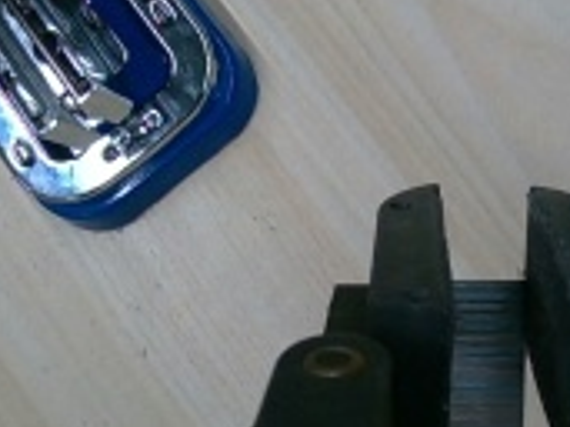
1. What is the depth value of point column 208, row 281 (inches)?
6.9 inches.
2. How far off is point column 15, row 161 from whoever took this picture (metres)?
0.174 metres.
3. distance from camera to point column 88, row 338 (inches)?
7.2 inches.
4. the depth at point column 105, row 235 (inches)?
7.2 inches.
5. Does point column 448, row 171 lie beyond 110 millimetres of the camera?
Yes.
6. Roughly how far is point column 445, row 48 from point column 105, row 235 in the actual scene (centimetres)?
9.2 centimetres.
